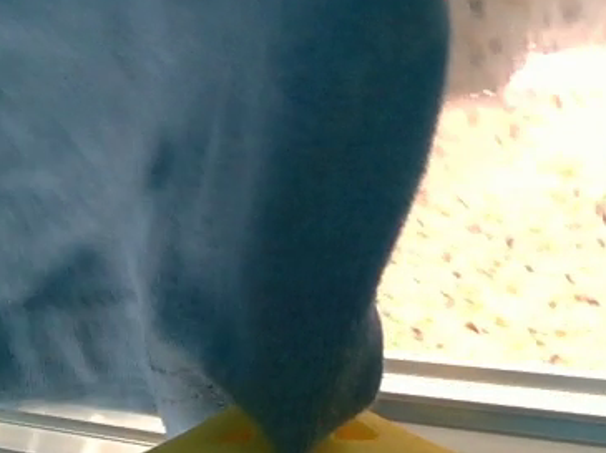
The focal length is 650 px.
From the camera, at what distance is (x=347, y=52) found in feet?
0.35

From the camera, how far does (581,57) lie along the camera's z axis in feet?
0.36

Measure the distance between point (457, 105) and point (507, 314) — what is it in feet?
0.18

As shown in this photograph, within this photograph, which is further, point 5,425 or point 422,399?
point 5,425

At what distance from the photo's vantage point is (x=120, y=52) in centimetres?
12.5

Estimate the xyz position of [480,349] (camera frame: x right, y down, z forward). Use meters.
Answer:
(0.043, 0.030, 0.161)

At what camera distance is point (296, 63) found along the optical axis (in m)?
0.11

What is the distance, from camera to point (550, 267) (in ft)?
0.46

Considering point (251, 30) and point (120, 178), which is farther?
point (120, 178)

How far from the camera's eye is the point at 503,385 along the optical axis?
0.17 m

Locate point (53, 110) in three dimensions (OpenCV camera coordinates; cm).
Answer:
(-5.3, -2.5, 13.5)

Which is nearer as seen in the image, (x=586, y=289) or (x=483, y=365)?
(x=586, y=289)

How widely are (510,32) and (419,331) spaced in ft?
0.26

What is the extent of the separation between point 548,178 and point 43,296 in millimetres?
119

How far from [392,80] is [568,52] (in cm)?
3.0

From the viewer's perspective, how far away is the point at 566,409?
173 millimetres

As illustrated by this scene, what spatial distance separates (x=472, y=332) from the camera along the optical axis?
0.520 feet
